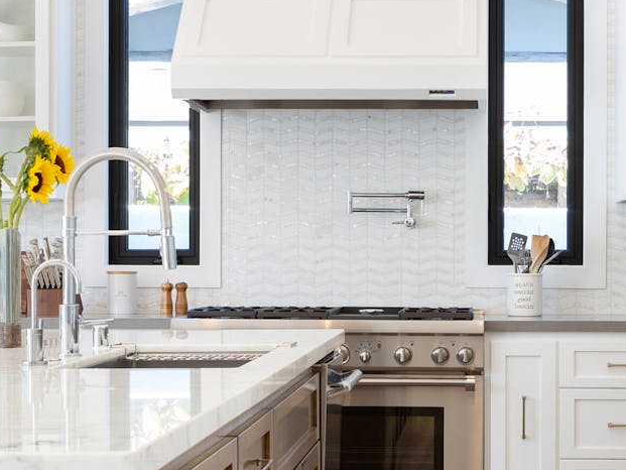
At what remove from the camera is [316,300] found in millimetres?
4561

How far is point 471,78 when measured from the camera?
3.93m

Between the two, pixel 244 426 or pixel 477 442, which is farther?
pixel 477 442

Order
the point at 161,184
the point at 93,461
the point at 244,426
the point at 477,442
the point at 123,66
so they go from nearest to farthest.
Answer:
the point at 93,461
the point at 244,426
the point at 161,184
the point at 477,442
the point at 123,66

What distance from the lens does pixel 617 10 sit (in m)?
4.33

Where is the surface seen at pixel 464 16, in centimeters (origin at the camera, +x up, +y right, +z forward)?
(79, 55, 405)

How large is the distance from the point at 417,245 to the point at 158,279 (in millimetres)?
1078

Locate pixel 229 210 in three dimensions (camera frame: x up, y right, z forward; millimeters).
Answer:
(100, -337, 4605)

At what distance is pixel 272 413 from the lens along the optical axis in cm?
209

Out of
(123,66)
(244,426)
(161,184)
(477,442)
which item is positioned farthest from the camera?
(123,66)

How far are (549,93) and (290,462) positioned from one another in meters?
2.63

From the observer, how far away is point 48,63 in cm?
432

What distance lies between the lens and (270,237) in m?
4.59

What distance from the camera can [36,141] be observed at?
228 centimetres

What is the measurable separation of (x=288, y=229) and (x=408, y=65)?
3.12ft

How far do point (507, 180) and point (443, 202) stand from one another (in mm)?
281

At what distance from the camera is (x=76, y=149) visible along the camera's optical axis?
463cm

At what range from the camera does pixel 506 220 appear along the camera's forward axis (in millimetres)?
4523

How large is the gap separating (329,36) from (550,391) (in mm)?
1507

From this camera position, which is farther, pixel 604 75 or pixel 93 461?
pixel 604 75

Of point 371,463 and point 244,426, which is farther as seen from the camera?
point 371,463

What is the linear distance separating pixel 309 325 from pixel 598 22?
67.5 inches

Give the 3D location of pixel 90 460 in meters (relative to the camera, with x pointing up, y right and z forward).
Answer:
(-0.23, -0.23, 1.16)
